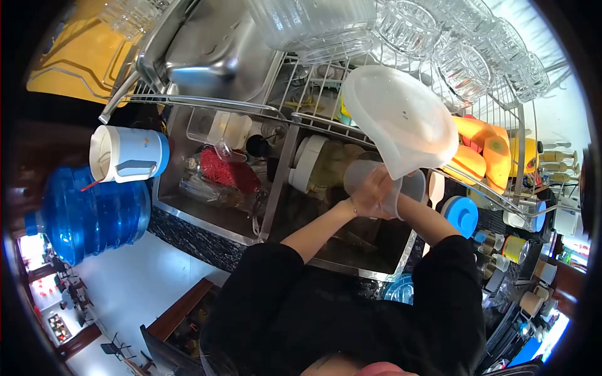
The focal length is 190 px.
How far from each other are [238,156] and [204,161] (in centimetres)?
13.5

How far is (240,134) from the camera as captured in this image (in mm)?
604

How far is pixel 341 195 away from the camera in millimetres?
719

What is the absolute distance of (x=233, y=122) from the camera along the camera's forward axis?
62.1 cm

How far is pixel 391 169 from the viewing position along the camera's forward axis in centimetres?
13.3

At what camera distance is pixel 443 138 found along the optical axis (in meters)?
0.146

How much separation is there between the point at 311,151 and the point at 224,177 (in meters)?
0.299

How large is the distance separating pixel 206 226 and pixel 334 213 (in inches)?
14.09

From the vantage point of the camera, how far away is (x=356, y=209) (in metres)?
0.423

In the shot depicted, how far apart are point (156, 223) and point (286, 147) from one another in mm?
508

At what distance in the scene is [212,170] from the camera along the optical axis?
0.613 meters

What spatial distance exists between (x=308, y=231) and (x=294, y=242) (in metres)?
0.038

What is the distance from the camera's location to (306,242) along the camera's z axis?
15.48 inches

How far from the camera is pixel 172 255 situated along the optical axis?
1.573 m

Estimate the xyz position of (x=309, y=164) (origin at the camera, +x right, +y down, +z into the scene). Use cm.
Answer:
(2.1, -7.8, 53.7)

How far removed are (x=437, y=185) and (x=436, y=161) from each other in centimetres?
39.4

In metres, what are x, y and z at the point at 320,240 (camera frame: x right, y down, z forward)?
(0.040, 0.103, 0.404)

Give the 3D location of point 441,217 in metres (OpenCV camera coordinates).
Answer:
(0.274, 0.049, 0.303)
